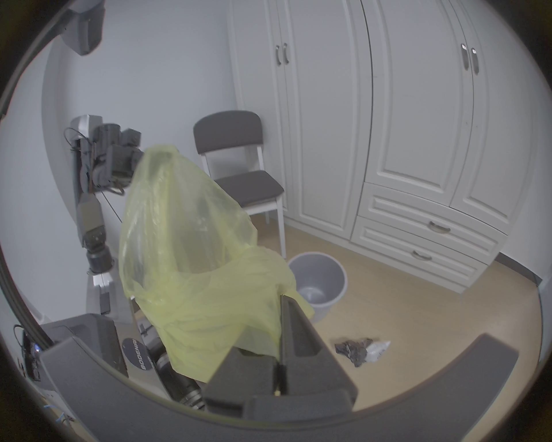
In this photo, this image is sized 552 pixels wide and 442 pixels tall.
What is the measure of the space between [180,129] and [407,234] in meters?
1.43

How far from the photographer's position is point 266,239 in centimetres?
102.3

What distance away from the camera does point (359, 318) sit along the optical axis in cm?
53.6

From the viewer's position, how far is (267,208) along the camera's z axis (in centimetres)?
65.5

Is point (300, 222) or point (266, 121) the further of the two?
point (300, 222)

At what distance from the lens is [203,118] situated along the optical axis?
0.66 metres

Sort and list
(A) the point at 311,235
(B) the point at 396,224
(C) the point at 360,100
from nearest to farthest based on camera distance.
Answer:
(C) the point at 360,100
(B) the point at 396,224
(A) the point at 311,235

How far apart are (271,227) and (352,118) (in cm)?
86.1

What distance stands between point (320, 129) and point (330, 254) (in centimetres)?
68.3

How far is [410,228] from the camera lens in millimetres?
546

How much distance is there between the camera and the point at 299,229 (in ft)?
3.54

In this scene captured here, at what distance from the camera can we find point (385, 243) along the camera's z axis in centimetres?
67.5

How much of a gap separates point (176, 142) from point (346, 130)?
98.8 cm

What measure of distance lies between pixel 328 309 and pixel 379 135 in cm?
68.6

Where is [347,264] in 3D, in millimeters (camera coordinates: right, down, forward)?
(408, 244, 787)

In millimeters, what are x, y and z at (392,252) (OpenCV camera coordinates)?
(622, 167, 666)

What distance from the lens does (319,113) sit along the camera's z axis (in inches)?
22.31

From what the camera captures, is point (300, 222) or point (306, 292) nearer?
point (306, 292)

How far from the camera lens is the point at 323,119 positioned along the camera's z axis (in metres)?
0.57

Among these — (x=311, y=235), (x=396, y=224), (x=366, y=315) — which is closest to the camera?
(x=366, y=315)

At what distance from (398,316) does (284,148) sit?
3.387 ft

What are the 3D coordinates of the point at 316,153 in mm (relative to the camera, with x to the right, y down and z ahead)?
(202, -337, 685)

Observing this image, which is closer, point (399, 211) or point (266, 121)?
point (399, 211)
